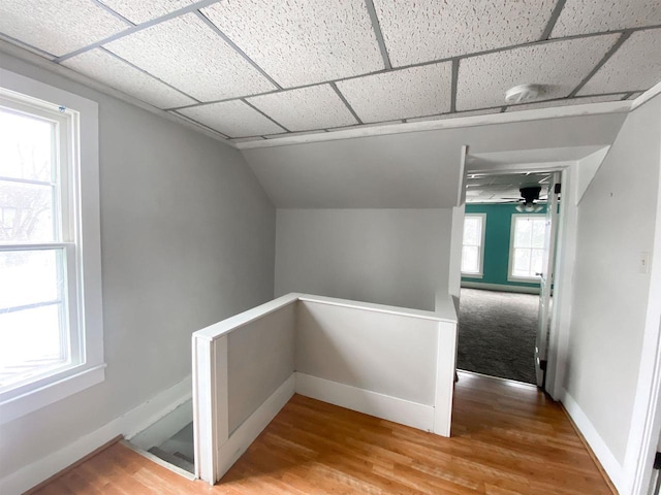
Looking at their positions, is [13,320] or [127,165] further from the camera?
[127,165]

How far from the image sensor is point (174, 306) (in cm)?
219

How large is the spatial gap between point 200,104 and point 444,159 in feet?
6.36

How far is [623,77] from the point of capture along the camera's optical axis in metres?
1.30

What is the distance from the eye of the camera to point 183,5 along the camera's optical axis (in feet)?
3.09

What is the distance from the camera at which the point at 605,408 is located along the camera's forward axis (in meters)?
1.67

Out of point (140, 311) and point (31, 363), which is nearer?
point (31, 363)

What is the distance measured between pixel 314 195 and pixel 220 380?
2186 mm

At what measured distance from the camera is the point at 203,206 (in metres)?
2.40

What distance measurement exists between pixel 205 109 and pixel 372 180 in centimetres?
160

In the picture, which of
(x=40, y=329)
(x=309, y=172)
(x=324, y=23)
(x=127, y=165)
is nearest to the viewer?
(x=324, y=23)

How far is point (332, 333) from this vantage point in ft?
7.09

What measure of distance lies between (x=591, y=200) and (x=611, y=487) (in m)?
1.84

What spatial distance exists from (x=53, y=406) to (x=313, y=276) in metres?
2.47

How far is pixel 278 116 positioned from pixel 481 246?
686 cm

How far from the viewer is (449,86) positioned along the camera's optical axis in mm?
1426

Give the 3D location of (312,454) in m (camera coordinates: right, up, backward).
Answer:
(-0.12, -1.34, -1.70)

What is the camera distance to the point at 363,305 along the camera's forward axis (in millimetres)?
2061

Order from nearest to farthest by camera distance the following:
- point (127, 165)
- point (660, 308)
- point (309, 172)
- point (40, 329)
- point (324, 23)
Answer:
point (324, 23)
point (660, 308)
point (40, 329)
point (127, 165)
point (309, 172)

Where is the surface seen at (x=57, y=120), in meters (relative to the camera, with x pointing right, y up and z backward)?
(-1.58, 0.74, -1.51)

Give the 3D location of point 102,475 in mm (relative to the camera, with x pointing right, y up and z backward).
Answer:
(-1332, -1338, -1532)

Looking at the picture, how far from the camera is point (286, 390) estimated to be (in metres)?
2.19

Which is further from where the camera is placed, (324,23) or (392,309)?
(392,309)
